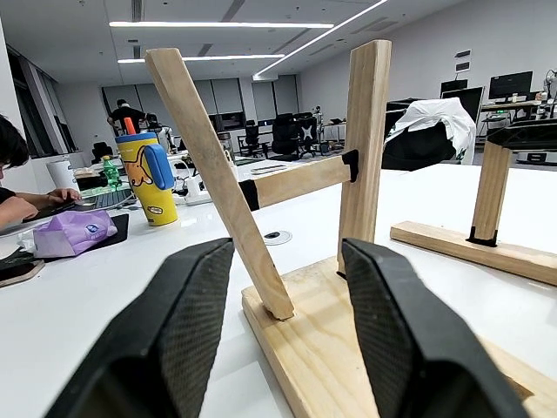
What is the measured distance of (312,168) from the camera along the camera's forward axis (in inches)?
8.99

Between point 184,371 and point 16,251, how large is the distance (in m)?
0.776

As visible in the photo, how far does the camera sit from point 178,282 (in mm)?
66

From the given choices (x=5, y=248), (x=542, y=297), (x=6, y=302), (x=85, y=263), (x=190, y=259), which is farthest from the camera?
(x=5, y=248)

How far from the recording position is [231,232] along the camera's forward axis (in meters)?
0.201

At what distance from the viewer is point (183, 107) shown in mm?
168

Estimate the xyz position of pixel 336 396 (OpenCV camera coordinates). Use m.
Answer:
(0.031, 0.101, 0.159)

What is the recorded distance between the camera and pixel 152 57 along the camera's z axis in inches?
6.18

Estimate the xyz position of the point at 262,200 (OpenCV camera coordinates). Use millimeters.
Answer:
(-18, -22, 212)

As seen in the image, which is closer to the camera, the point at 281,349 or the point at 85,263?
the point at 281,349

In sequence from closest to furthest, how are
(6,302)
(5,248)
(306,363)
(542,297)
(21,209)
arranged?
(306,363) → (542,297) → (6,302) → (5,248) → (21,209)

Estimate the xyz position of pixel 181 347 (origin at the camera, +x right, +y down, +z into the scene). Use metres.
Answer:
(-0.023, 0.027, 0.060)

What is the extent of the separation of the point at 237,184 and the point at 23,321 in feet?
1.175

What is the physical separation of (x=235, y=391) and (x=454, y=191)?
564 millimetres

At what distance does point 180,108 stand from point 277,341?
7.02 inches

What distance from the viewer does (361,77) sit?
0.753 ft

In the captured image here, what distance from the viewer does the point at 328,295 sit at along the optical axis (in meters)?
0.249

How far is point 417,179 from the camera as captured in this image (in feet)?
2.202

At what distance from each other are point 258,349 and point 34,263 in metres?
0.505

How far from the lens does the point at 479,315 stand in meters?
0.235

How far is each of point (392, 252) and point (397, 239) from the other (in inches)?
13.22

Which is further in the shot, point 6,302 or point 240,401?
point 6,302

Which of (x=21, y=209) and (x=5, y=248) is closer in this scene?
(x=5, y=248)
